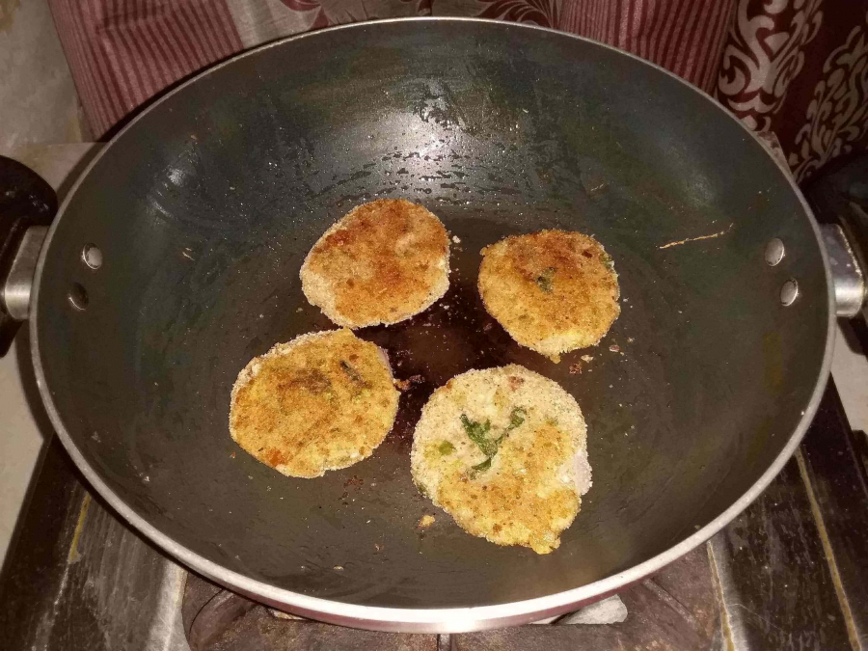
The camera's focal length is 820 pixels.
How much depth separates the pan rim located at 470,612 from the spot at pixel 806,506?
Answer: about 8.9 cm
Tell me the distance from the viewpoint to the spot at pixel 865,449.
Answer: about 39.4 cm
Looking at this photo, what's the depth of the spot at pixel 864,467?
Answer: about 38.3 cm
how far away is the spot at pixel 498,431 from the camera in this shot
Answer: about 39.8 cm
how far the pan rim located at 470,612 from the spot at pixel 806,506
Answer: about 18.1 cm
Give me the direct distance from the spot at pixel 865,449 to the spot at pixel 498,431.
Answer: about 17.6 cm
